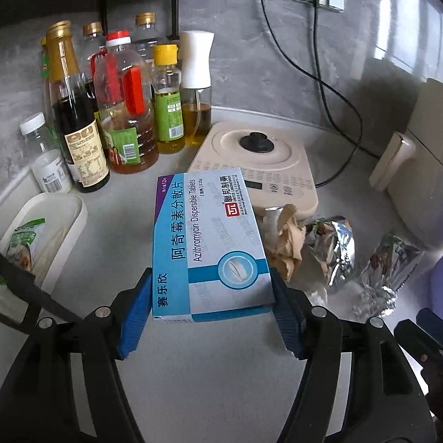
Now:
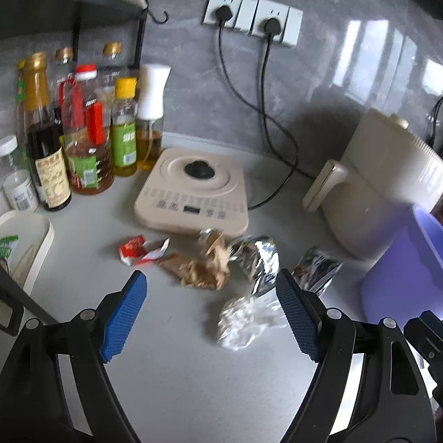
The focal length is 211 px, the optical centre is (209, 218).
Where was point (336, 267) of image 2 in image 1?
[417, 255]
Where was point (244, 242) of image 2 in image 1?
[318, 222]
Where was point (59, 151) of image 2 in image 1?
[92, 124]
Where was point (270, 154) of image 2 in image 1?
[330, 128]
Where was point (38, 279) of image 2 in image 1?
[67, 264]
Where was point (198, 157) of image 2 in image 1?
[253, 130]
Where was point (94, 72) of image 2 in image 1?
[127, 38]
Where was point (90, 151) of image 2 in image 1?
[130, 122]
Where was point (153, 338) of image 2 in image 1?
[203, 343]
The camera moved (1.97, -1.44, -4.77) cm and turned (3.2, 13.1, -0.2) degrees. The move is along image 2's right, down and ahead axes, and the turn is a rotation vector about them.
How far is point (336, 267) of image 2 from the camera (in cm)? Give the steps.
In image 1: (417, 255)
Lens distortion: too large to triangulate
Depth by eye ≈ 22.4 cm
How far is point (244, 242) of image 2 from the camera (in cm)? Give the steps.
In image 1: (318, 222)
Lens distortion: too large to triangulate
Depth by eye ≈ 26.1 cm
